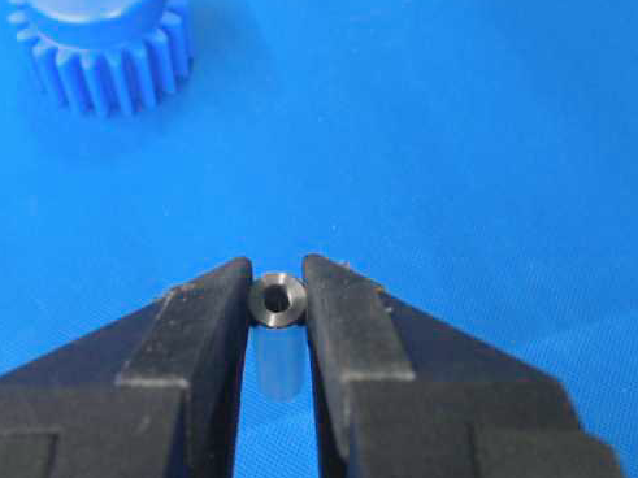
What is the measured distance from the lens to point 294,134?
1.016 feet

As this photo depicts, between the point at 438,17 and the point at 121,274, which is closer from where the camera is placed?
the point at 121,274

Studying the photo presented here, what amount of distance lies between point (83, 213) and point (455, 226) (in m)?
0.128

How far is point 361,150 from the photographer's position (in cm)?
30.7

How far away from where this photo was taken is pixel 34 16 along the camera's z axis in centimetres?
28.6

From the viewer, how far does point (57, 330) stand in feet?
0.875

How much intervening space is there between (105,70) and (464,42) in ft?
0.456

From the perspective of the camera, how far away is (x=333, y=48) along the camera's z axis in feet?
1.089

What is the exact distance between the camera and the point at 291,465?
247 millimetres

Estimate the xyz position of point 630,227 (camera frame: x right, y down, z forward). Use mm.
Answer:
(106, -4, 292)

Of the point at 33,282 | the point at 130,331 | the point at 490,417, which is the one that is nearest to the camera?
the point at 490,417

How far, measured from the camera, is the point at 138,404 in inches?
3.18

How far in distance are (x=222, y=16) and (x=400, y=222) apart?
0.118 m

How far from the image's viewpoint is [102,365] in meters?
0.091

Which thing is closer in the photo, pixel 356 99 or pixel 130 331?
pixel 130 331

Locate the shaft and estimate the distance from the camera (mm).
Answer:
(276, 304), 155 mm

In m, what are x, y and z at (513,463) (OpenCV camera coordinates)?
(0.017, 0.019, 0.074)

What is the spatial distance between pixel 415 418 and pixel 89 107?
0.854 feet
